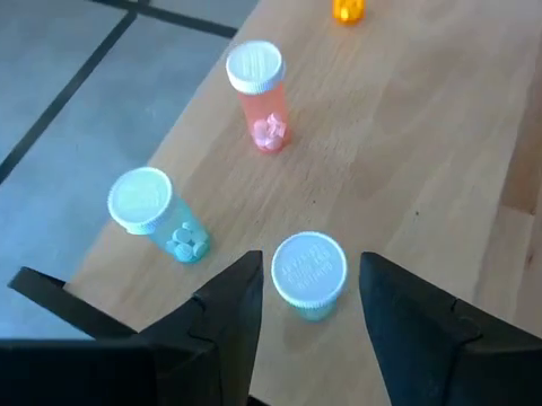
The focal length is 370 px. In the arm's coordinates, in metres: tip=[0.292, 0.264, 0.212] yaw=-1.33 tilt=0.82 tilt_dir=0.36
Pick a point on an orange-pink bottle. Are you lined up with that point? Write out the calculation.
Orange-pink bottle: pixel (255, 63)
Spot straight below the gripper: (320, 283)
Error right in the picture: about -0.025 m
Error up in the picture: about 0.103 m
Picture right, in the arm's axes = (cos(yaw), sin(yaw)) = (cos(-1.33), sin(-1.33)) = (0.238, -0.971)
Picture up, in the arm's axes = (-sin(yaw), cos(yaw)) = (0.971, 0.238)
Move = error right * picture right + error up * picture up = -0.025 * (0.238, -0.971) + 0.103 * (0.971, 0.238) = (0.094, 0.049) m
Target = tip + move = (0.292, 0.264) + (0.094, 0.049) = (0.386, 0.313) m
Length of the move = sqrt(0.094^2 + 0.049^2) = 0.106 m
Lined up (within 0.02 m)? 0.106 >= 0.02, so no
